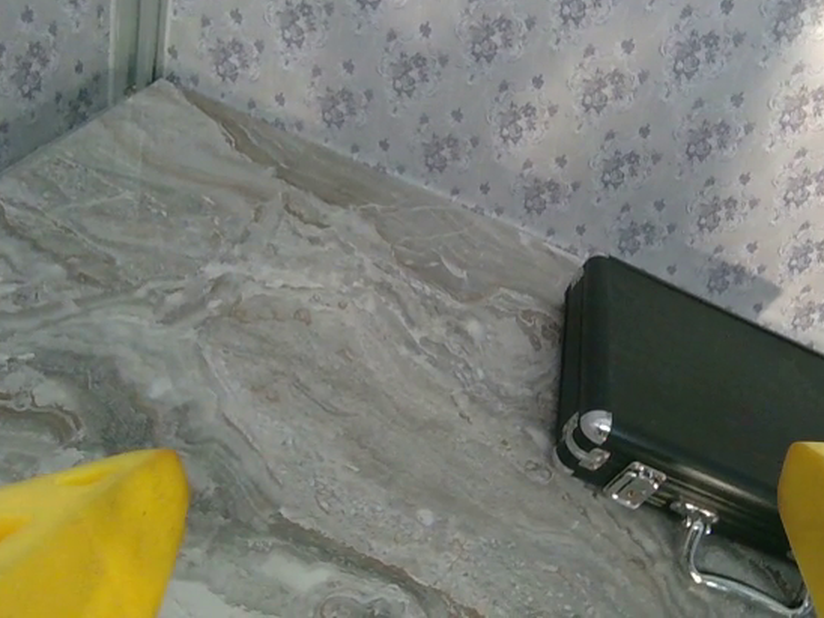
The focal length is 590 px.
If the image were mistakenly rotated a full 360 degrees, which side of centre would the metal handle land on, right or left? right
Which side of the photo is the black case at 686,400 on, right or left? right
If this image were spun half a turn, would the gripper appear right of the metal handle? yes
